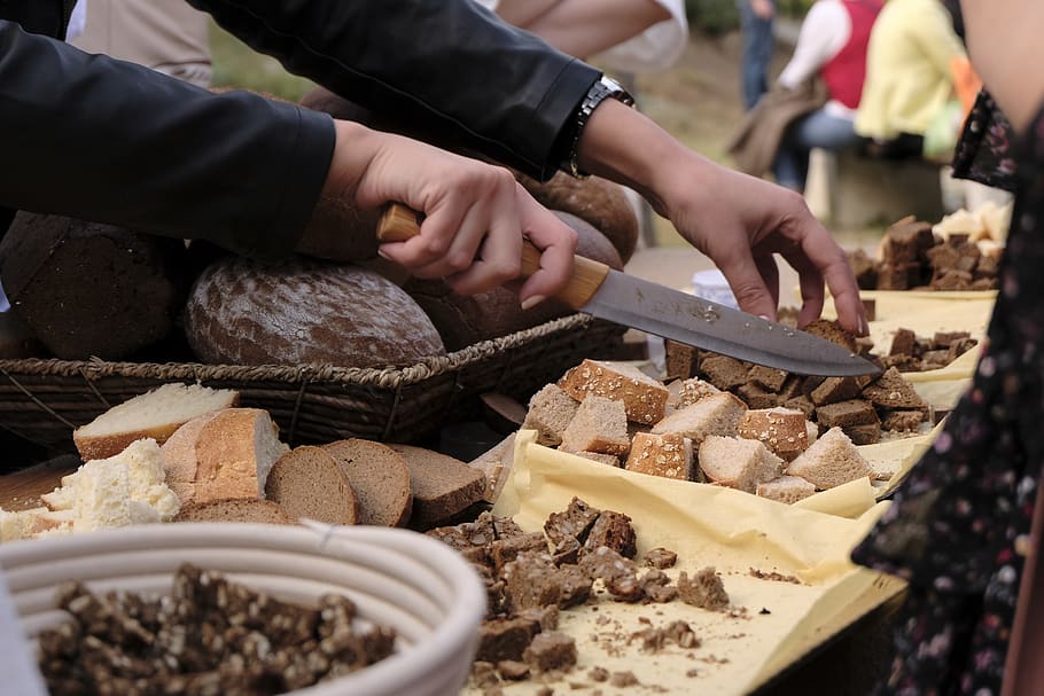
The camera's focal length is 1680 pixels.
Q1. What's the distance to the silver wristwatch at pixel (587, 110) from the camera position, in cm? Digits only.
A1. 110.8

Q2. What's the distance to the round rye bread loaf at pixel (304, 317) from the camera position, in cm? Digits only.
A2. 104.8

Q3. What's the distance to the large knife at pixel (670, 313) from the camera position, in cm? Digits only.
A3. 104.1

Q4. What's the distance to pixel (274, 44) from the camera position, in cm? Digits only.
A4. 116.9

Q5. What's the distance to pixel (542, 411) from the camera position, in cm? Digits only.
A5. 104.4

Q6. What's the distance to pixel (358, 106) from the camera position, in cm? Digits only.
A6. 119.1

